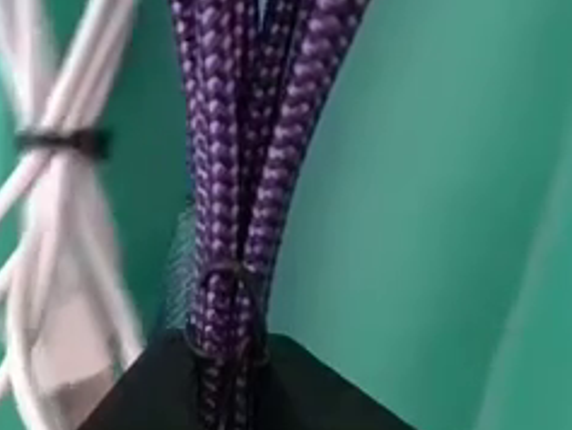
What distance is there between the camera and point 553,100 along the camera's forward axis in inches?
5.66

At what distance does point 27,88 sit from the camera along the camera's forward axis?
136 mm

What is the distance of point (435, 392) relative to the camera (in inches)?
6.22

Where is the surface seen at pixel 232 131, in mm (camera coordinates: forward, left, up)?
(91, 6, 10)

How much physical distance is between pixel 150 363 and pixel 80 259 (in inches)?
1.90

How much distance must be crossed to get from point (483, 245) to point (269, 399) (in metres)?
0.075

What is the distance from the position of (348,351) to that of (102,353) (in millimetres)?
50

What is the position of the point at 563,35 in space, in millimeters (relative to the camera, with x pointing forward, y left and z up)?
(141, -46, 30)

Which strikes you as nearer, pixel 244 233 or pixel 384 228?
pixel 244 233

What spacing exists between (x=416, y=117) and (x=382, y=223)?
2.0cm

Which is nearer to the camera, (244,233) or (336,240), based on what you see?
(244,233)

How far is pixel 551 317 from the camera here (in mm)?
153

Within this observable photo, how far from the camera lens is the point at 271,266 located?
9.6cm

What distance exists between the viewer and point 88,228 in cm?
13.6

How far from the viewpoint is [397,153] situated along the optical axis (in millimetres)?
147

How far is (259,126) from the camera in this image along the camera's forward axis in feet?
0.306

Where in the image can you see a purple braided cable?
[257,78]
